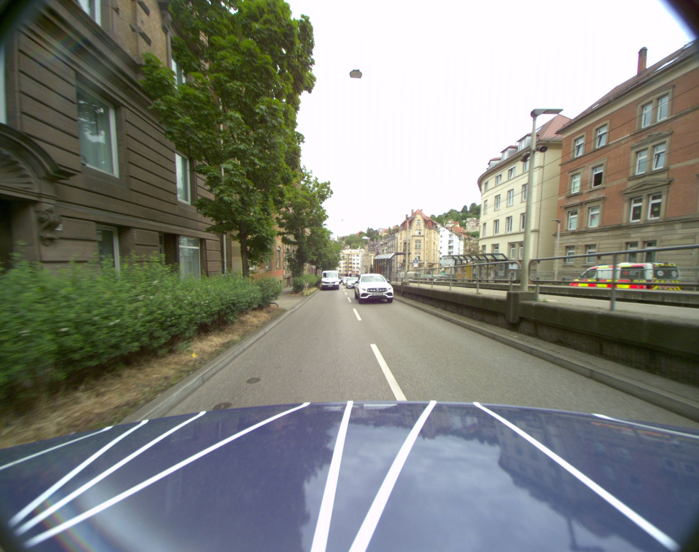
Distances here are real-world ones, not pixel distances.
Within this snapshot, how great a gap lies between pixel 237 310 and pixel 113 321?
10.3ft

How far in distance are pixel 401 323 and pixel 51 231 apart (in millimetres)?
8585

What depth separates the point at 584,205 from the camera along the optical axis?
22.7m

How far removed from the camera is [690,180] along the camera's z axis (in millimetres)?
15839

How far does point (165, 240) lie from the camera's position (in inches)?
348

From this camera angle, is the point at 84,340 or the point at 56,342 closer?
the point at 56,342

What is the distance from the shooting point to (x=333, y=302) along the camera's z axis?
50.5 feet

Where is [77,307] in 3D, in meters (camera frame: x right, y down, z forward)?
(-2.95, 0.31, 2.65)

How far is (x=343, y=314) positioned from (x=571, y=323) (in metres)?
7.69

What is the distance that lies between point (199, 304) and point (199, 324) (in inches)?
14.0

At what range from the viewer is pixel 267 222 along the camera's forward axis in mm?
7637

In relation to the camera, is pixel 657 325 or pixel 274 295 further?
pixel 274 295

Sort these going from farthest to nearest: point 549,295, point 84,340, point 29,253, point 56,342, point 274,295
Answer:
point 549,295 > point 274,295 > point 29,253 > point 84,340 > point 56,342

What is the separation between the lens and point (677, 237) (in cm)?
1647

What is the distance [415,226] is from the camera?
74.6 meters

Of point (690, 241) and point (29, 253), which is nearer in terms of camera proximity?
point (29, 253)

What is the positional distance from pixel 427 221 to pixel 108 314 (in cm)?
8015

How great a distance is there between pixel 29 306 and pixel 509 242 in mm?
39157

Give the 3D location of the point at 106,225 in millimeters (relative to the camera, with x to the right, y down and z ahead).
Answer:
(-6046, -1317, 6080)

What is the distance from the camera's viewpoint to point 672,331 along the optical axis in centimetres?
308

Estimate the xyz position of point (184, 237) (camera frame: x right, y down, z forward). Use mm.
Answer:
(-6203, -1516, 9122)

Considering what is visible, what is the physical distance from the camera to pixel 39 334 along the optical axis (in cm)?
207

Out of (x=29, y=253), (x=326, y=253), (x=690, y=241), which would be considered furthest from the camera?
(x=326, y=253)
